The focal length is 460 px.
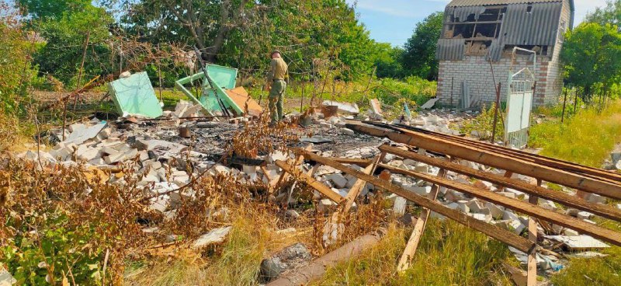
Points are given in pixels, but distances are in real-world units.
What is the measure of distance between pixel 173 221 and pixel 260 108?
7.71 metres

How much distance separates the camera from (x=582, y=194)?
5.01 metres

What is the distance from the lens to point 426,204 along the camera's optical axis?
390 cm

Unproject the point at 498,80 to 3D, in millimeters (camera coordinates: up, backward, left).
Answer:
(2356, -17172, -7098)

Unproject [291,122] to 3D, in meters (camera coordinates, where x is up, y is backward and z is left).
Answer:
(0.22, -4.95, 0.21)

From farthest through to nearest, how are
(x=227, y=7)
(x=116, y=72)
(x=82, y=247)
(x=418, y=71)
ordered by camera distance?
(x=418, y=71)
(x=227, y=7)
(x=116, y=72)
(x=82, y=247)

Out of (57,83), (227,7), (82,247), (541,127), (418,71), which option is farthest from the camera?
(418,71)

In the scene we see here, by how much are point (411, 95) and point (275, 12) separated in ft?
24.7

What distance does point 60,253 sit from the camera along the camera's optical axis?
2.65 metres

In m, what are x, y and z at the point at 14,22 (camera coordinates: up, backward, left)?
(2.33, -8.85, 5.76)

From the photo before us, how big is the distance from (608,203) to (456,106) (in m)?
12.7

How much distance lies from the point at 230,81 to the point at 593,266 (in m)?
9.38

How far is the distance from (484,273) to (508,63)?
1515 centimetres

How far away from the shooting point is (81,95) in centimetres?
880

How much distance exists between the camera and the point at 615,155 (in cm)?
816

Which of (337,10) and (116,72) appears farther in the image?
(337,10)

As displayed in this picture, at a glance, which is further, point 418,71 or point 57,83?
point 418,71

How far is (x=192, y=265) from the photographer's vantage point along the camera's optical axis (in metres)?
3.43

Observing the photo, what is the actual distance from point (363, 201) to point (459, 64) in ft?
48.0

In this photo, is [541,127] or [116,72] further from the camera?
[541,127]

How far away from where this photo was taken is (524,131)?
9430mm

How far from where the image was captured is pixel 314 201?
4.82m

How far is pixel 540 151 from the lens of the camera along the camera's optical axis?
28.3 ft
